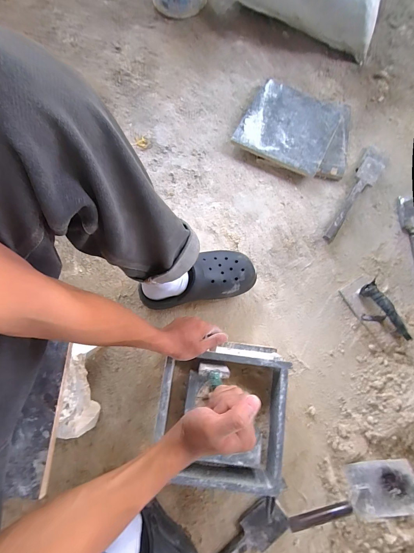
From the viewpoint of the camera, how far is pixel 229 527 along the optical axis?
561 mm

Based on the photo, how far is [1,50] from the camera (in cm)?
15.5

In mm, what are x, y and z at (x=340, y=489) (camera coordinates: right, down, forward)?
(303, 482, 592)

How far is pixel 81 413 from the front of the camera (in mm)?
558

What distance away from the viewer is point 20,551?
0.779 ft

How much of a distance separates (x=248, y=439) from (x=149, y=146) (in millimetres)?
750

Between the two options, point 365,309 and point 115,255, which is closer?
point 115,255

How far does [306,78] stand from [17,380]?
1.063 m

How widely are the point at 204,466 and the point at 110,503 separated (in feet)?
0.931

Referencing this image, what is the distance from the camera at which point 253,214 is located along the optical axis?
0.703 m

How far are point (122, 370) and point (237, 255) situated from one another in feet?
1.271

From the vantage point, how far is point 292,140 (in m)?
0.736

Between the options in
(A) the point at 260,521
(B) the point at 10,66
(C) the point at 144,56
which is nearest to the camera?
(B) the point at 10,66

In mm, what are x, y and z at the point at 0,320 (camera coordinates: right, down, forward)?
(-175, 37, 221)

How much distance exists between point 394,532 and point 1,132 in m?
0.914

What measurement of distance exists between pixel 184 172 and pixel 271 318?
1.513ft

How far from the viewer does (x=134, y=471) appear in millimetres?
284

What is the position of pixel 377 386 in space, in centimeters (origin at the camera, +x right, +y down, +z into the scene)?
(40.1, 25.8, 61.7)

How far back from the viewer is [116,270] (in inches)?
26.36

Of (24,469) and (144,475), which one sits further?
(24,469)

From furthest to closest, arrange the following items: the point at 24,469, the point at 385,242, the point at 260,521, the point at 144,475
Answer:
the point at 385,242 > the point at 260,521 > the point at 24,469 > the point at 144,475

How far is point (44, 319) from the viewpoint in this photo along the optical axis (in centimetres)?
24.2

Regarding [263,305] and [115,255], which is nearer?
[115,255]
